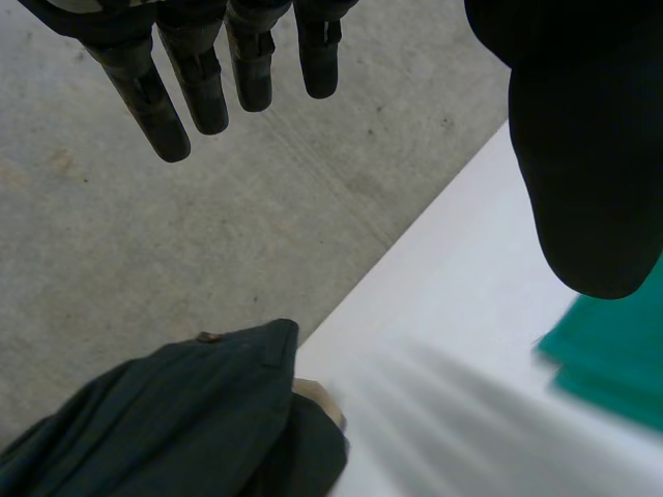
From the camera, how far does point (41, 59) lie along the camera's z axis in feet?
1.685

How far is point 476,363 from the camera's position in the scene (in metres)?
0.301

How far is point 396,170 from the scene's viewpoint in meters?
0.654

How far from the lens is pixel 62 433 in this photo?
0.257 meters

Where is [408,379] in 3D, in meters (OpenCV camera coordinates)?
(0.065, 0.109, 0.348)

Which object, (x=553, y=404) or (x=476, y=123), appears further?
(x=476, y=123)

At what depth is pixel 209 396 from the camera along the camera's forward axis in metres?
0.275

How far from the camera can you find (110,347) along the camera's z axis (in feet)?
1.806

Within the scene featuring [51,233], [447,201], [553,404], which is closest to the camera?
[553,404]

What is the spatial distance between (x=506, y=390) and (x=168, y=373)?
22.9 centimetres

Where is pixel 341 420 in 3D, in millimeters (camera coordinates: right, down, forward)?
(8, 150, 359)

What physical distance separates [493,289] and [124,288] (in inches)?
18.43

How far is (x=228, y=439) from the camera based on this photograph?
0.848 ft

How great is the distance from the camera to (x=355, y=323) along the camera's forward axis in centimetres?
52.6

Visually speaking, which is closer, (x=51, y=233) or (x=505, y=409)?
(x=505, y=409)

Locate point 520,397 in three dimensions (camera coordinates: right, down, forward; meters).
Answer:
(0.117, 0.090, 0.251)

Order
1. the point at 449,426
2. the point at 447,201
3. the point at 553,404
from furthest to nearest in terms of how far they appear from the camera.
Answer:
the point at 447,201
the point at 449,426
the point at 553,404

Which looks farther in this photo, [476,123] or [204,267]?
[476,123]

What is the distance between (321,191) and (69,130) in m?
0.346

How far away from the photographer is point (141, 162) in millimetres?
551

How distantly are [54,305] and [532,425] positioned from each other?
0.566 meters

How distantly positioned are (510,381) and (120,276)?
49.7 cm

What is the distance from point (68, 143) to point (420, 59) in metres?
0.531
